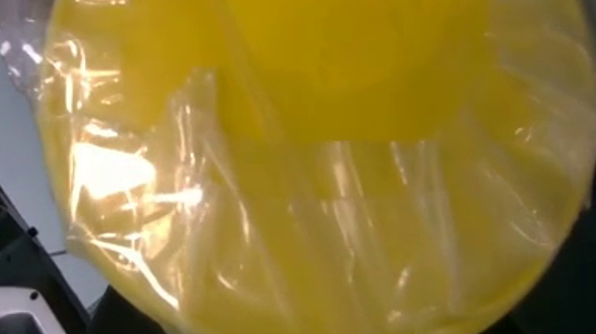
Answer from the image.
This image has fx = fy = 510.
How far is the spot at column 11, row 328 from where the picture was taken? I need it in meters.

about 0.411 meters

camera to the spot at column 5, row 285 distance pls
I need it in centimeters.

about 43.4 centimeters

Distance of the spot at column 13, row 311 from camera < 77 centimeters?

yes

